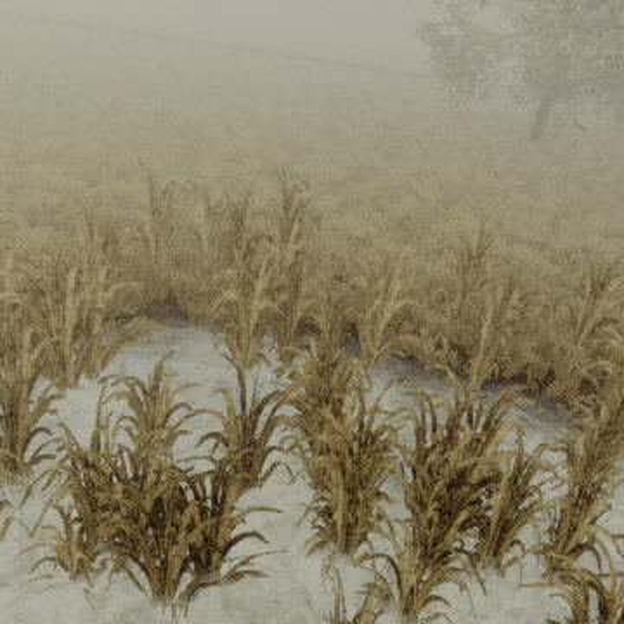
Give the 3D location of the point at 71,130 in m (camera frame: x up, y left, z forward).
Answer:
(4.30, 5.61, 13.01)

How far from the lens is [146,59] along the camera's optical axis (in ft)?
80.3

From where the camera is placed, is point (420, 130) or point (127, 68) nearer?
point (420, 130)

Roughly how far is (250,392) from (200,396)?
58 cm

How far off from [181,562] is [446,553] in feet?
6.82

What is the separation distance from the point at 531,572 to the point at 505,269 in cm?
521

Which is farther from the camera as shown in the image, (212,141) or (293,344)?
(212,141)

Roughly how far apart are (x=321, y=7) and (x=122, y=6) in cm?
2503

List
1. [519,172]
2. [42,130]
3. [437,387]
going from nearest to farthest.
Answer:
1. [437,387]
2. [42,130]
3. [519,172]

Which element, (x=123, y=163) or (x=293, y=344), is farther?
(x=123, y=163)

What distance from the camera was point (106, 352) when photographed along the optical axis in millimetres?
6217

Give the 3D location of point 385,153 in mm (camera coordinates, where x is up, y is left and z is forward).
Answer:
(4644, -2161, 15733)

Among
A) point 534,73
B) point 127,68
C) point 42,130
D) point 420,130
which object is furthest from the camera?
point 127,68

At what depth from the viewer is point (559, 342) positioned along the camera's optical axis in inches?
280

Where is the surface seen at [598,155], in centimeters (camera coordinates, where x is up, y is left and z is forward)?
(545, -990, 1840)

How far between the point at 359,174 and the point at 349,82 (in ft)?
56.2

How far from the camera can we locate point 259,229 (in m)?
9.35

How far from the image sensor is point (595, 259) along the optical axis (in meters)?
9.72

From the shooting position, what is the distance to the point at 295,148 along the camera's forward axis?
46.8 ft

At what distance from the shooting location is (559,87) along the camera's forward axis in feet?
59.6

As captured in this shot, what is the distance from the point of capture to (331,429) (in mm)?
4949

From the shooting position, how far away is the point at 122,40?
3125cm
